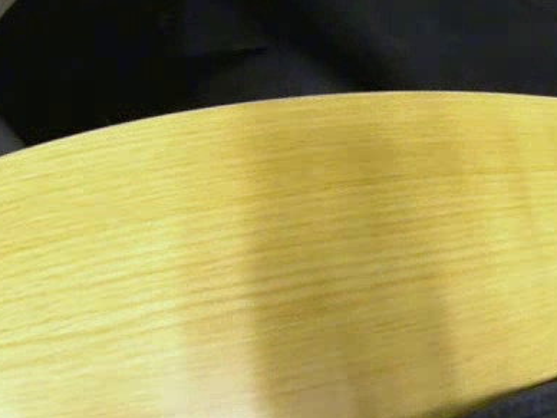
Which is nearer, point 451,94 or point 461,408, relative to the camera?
point 461,408

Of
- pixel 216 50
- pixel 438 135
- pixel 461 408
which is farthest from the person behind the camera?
pixel 216 50

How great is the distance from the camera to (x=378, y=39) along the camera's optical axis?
60.0 cm

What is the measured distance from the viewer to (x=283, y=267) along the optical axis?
0.543ft

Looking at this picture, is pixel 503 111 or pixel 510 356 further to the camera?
pixel 503 111

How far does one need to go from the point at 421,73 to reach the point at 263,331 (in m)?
0.56

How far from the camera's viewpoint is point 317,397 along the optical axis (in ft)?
0.48

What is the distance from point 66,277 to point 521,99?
0.22 m

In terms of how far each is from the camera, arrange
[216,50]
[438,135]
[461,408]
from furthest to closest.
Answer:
[216,50]
[438,135]
[461,408]

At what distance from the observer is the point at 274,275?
164 millimetres

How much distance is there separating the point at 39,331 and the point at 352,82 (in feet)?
2.11

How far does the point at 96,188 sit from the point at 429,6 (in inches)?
20.96

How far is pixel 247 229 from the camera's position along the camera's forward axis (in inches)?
6.78

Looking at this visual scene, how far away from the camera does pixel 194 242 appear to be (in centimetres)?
17.0

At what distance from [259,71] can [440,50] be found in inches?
11.92

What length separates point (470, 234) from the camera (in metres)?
0.17

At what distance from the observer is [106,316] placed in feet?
0.52

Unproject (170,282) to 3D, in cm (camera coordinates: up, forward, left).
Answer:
(-2.8, 16.4, 4.0)

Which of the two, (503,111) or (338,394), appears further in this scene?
(503,111)

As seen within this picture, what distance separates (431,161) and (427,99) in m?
0.04

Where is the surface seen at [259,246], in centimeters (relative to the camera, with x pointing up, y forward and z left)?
(-1.5, 16.9, 0.7)

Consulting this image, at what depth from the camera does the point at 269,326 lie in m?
0.16

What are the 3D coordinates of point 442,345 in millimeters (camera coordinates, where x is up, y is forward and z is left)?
(-56, 152, -59)
